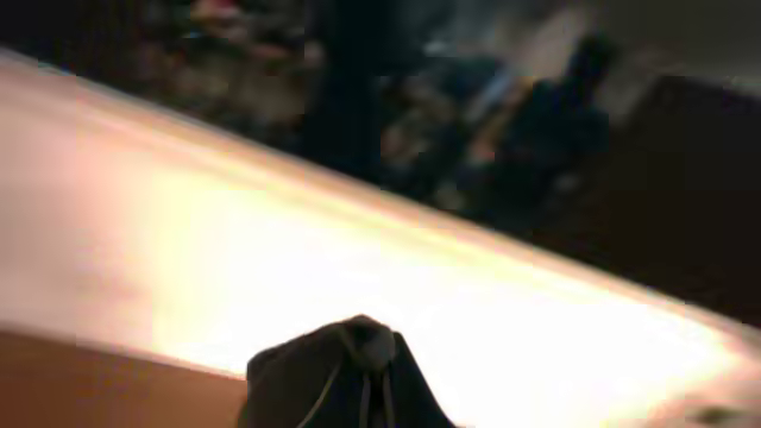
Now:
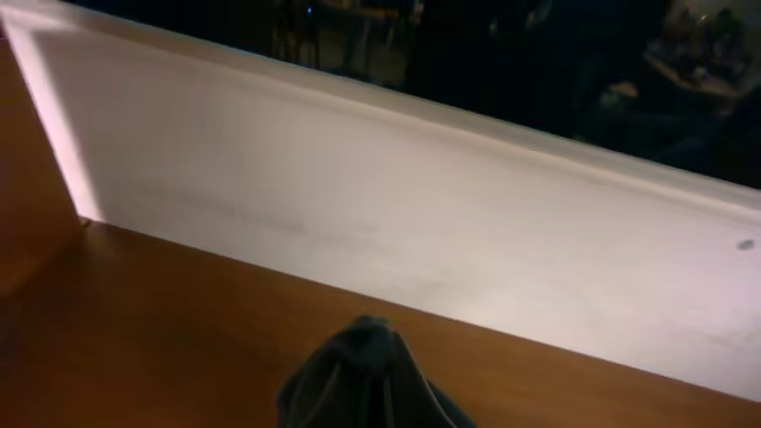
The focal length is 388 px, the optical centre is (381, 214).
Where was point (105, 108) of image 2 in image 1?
out of view
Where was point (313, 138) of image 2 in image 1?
[156, 192]
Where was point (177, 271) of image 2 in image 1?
out of view
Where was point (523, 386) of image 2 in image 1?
out of view
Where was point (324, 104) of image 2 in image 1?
[172, 154]
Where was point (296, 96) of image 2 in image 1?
[136, 142]
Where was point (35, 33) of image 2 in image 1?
out of view
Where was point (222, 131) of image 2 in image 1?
[25, 172]
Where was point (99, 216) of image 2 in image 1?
out of view
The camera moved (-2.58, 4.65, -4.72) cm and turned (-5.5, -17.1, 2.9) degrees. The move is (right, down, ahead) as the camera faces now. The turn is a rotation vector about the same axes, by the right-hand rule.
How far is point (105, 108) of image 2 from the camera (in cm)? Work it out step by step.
Same point in image 1: out of view, so can't triangulate
Estimated depth ≈ 58.3 cm
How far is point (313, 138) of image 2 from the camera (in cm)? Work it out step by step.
Same point in image 1: (156, 192)
Lens distortion: small
With the camera's turn undone = (156, 192) rotated by (5.5, 17.1, -2.9) degrees = (289, 166)
Parallax in y = 166 − 138 = 28 px
Pixels from centre = 166 − 214 = -48 px
Depth = (focal length × move down − pixels from centre × move ahead) / parallax = (388 × 4.65 − (-48) × (-4.72)) / 28 = (1804.2 − 226.56) / 28 = 1577.64 / 28 = 56.3 cm
